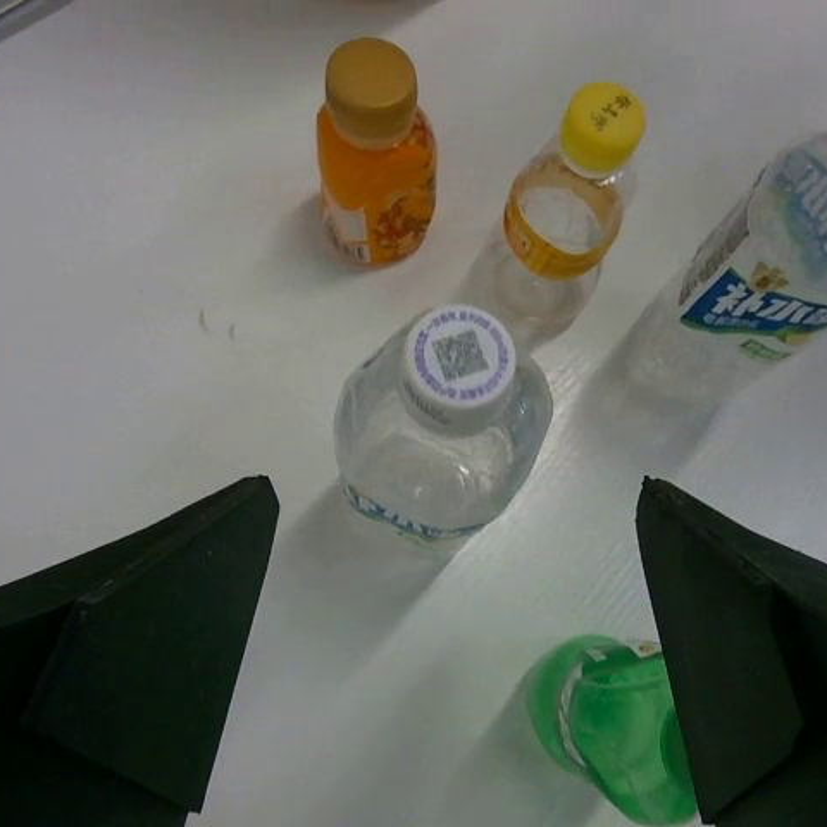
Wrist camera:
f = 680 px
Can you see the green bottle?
yes
